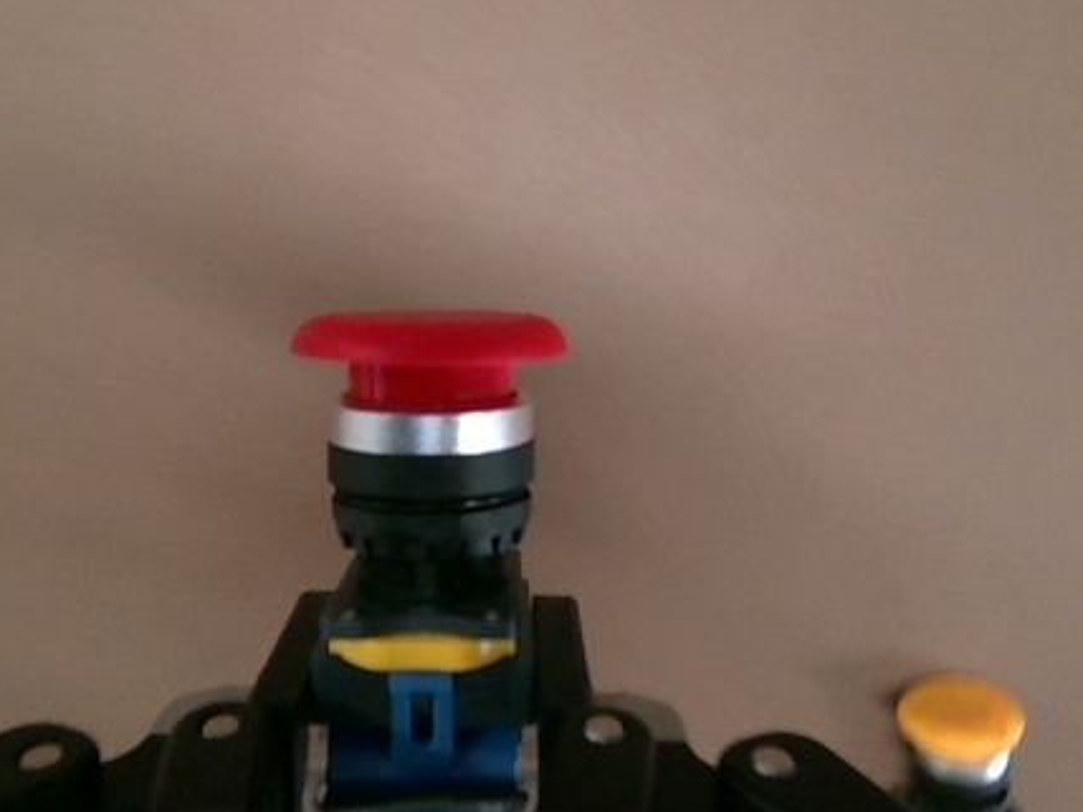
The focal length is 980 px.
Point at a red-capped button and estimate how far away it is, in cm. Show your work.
Pixel: (413, 360)
Edge pixels: (428, 312), (428, 411)
Size in pixels = 411 - 312 = 99 px
Real size ~ 1.4 cm
Depth = focal length * real size / size in pixels = 980 * 1.4 / 99 = 13.9 cm
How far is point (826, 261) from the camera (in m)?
0.338
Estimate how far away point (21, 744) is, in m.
0.113
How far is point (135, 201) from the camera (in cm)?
33.5
